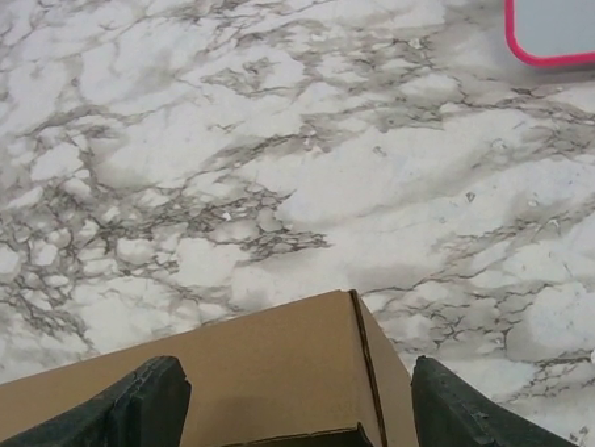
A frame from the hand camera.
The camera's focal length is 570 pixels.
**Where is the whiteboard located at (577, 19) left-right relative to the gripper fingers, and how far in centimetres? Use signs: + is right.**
17.7

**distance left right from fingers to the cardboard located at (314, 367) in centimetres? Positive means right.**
0.5

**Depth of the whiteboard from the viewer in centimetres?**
37.2

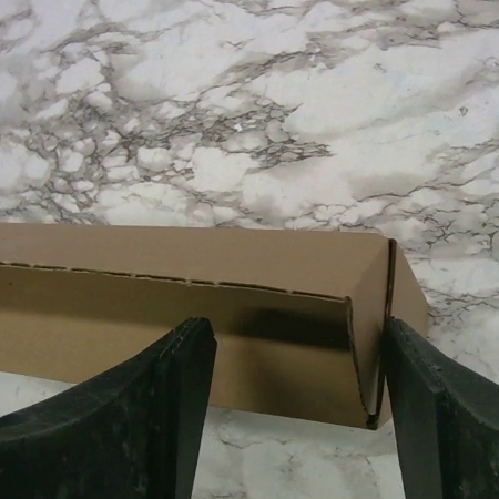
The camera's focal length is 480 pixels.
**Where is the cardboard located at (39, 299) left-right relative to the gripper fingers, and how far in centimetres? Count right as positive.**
-11.4

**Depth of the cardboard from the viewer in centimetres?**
20.6

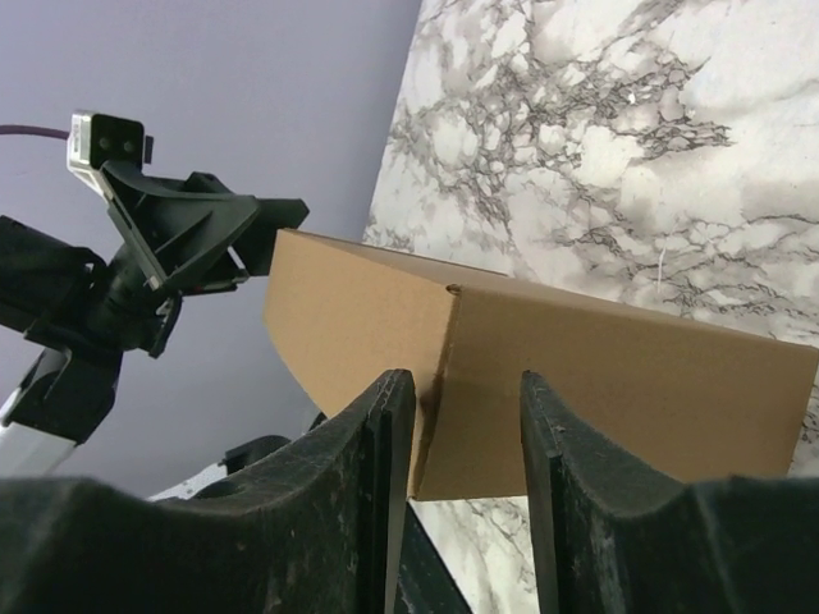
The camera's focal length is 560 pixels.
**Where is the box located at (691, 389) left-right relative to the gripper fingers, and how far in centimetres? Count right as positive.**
7.9

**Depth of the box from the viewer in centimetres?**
19.9

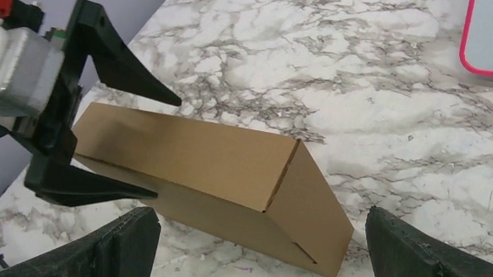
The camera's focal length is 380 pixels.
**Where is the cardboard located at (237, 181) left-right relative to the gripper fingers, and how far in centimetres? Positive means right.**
-2.1

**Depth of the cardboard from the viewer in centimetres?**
27.1

